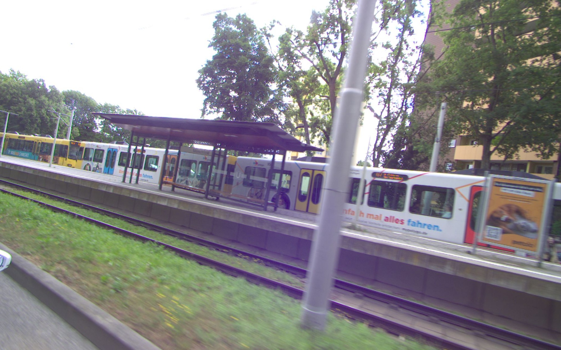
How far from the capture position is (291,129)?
24649 millimetres

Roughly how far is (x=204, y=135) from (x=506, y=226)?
11709 mm

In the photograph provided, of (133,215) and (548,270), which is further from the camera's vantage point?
(133,215)

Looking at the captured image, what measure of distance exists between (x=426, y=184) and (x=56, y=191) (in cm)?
1920

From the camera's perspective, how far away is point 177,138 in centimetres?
1483

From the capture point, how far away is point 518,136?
19.7m

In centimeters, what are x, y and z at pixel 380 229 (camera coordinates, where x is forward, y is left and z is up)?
(1114, -381, -176)

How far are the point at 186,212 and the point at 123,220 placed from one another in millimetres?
2356

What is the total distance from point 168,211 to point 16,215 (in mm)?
6312

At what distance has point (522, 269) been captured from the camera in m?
6.67

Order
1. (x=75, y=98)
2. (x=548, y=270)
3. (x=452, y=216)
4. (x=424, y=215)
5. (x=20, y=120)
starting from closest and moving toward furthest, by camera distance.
1. (x=548, y=270)
2. (x=452, y=216)
3. (x=424, y=215)
4. (x=20, y=120)
5. (x=75, y=98)

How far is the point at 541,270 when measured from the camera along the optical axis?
23.0 ft

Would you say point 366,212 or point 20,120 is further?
point 20,120

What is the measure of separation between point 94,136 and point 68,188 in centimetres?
7604

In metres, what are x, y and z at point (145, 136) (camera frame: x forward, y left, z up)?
(16.13, 7.61, 2.49)

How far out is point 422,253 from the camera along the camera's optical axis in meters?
6.73

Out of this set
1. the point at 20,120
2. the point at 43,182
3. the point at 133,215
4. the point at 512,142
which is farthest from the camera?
the point at 20,120

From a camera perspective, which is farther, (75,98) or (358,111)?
(75,98)

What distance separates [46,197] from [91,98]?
266 feet

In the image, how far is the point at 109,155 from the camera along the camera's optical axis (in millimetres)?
24177

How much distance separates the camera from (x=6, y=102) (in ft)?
163

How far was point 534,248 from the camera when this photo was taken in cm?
743

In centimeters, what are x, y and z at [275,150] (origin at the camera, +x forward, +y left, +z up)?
(1143, 24, 126)
